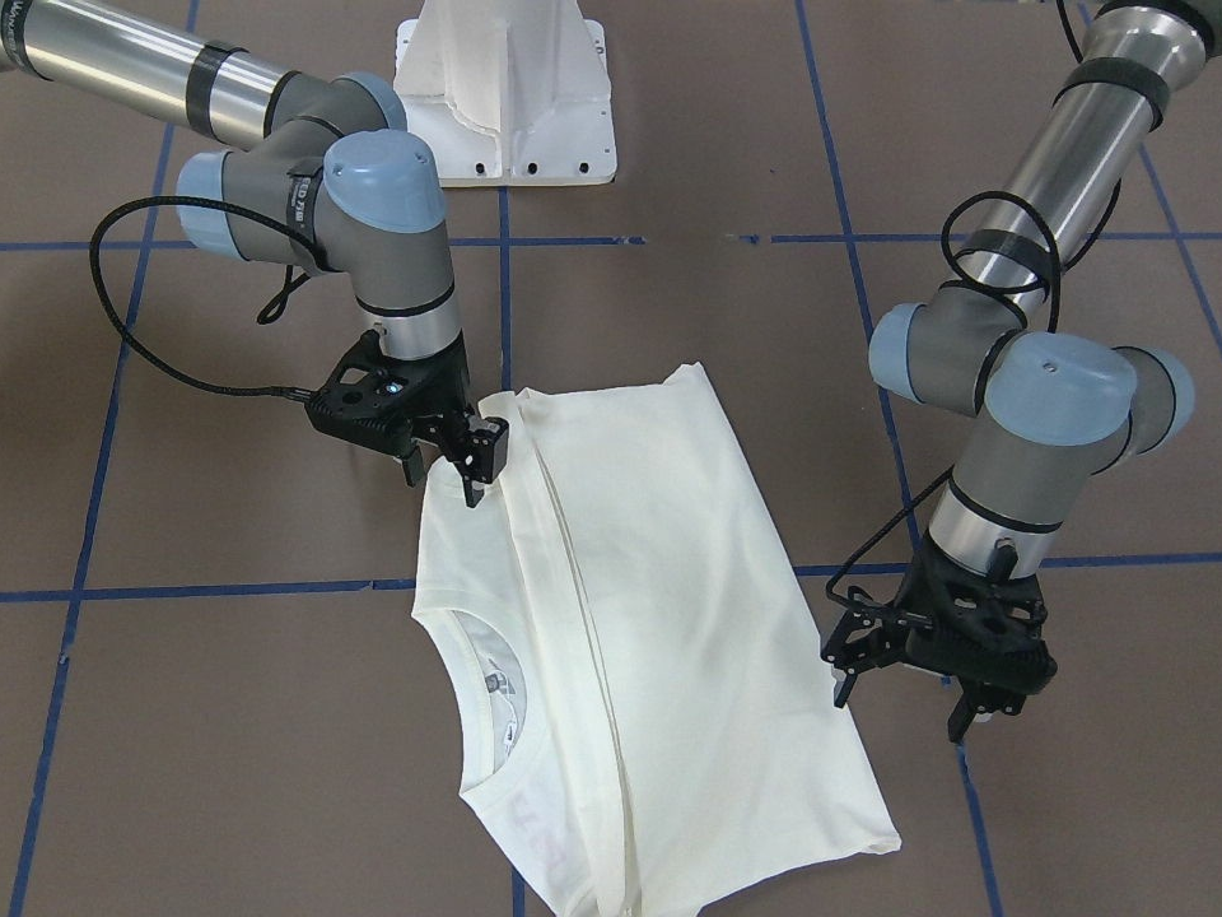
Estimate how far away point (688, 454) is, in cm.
87.4
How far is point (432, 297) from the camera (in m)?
0.638
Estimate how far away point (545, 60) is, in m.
0.986
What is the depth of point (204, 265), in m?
0.969
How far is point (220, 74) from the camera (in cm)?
70.1
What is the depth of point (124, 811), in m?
0.733
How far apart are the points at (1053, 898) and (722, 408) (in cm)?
52.1
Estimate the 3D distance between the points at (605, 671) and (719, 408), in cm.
29.6
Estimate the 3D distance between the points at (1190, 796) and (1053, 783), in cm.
12.2
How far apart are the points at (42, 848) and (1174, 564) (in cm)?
106.7
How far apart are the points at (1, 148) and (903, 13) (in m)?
1.148
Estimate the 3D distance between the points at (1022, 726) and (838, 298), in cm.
47.7
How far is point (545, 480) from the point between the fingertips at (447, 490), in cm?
9.7
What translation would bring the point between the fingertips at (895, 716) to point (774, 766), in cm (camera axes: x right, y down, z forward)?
-8.6, 5.5, 4.5
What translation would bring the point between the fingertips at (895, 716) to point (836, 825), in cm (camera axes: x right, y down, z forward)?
-3.7, 10.2, 3.4
